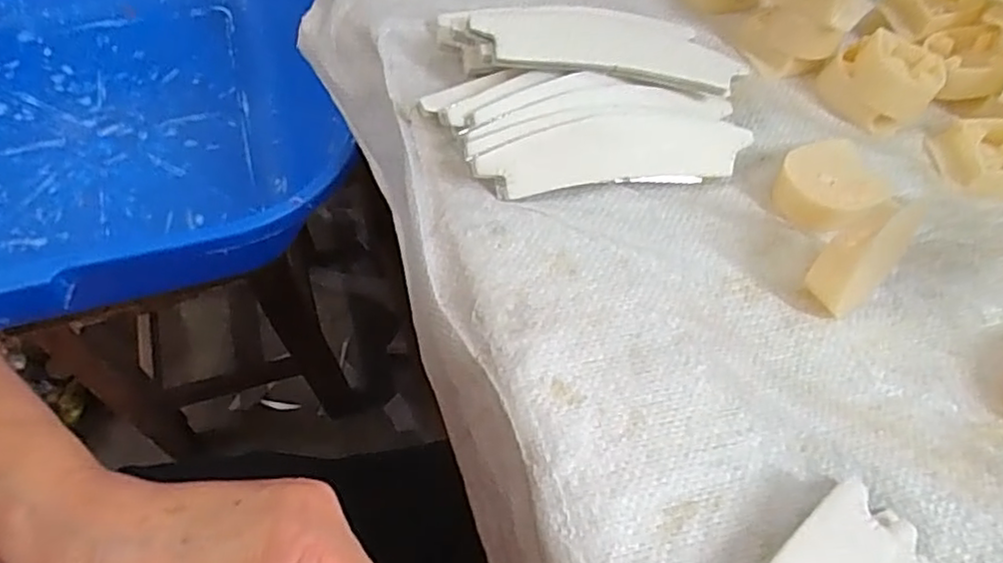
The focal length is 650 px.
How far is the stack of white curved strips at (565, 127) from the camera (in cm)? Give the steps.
Opposite edges: (465, 159), (753, 134)
Real size ≈ 16.1 cm
Apparent size = √((753 − 465)² + (159 − 134)²) = 289 px
Distance = focal length × real size / apparent size = 650 × 16.1 / 289 = 36.2 cm
